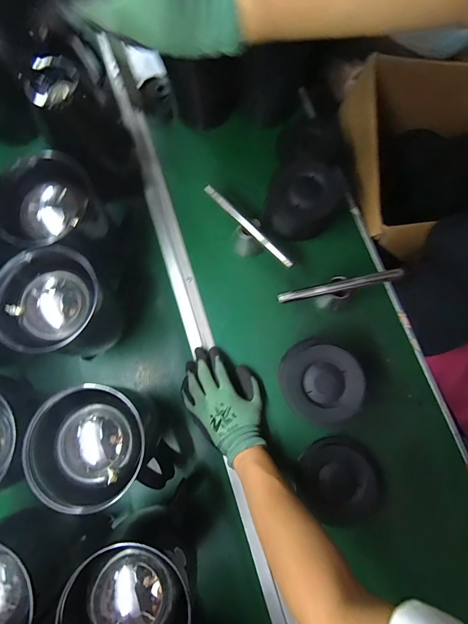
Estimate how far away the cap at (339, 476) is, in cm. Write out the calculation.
Edge pixels: (339, 436), (339, 526)
True span ≈ 13.8 cm
Span in pixels = 526 - 436 = 90 px
Focal length ≈ 310 px
Distance = focal length * true span / span in pixels = 310 * 13.8 / 90 = 47.5 cm
